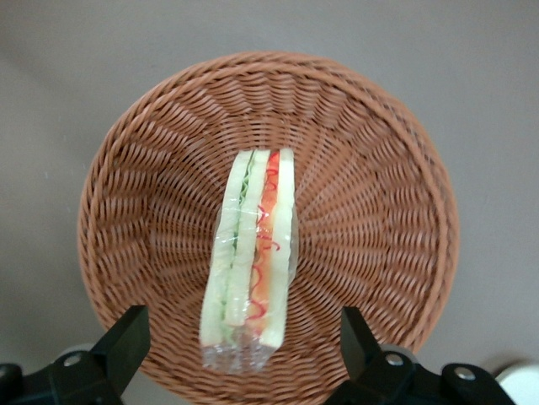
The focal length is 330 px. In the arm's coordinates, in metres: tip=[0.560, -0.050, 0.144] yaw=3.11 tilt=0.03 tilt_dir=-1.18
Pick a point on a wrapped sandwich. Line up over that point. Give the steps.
Wrapped sandwich: pixel (250, 262)
Going straight down, the gripper lands at: (251, 288)
Error right in the picture ≈ -0.001 m
Error up in the picture ≈ 0.012 m
Picture right, in the arm's axes = (cos(yaw), sin(yaw)) = (cos(3.11), sin(3.11)) = (-1.000, 0.032)
Picture up, in the arm's axes = (-sin(yaw), cos(yaw)) = (-0.032, -1.000)
Move = error right × picture right + error up × picture up = -0.001 × (-1.000, 0.032) + 0.012 × (-0.032, -1.000) = (0.001, -0.012) m
Goal = tip + move = (0.560, -0.050) + (0.001, -0.012) = (0.561, -0.062) m
Distance to move = √(0.001² + (-0.012)²) = 0.012 m
Lined up before moving (within 0.02 m)? 0.012 < 0.02, so yes
